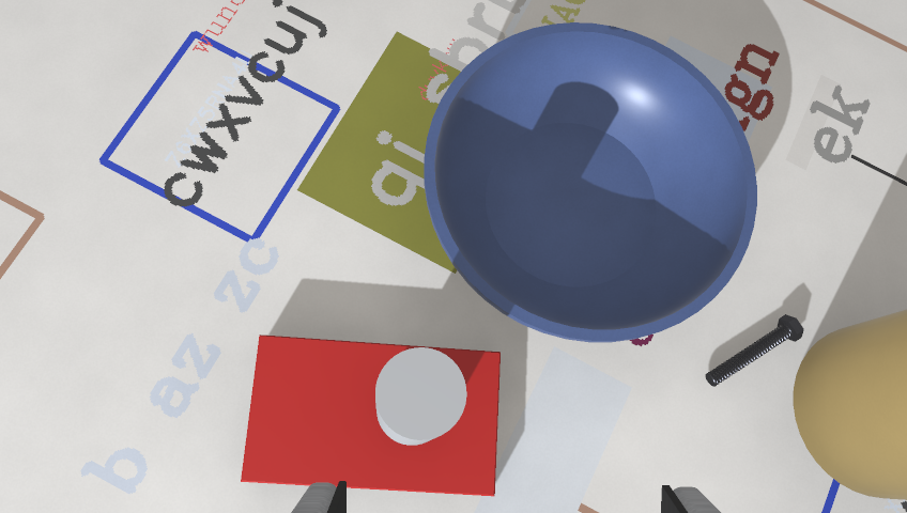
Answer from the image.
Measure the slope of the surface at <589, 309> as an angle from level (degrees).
41 deg

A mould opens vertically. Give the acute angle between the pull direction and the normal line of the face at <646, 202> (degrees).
0 deg

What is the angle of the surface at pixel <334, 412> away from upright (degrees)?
90 deg

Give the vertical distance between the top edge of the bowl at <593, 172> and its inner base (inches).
1.3 inches

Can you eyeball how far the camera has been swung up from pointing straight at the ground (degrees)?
16 deg

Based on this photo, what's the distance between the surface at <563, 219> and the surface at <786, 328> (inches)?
3.8 inches

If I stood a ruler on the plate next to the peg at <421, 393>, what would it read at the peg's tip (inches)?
2.5 inches

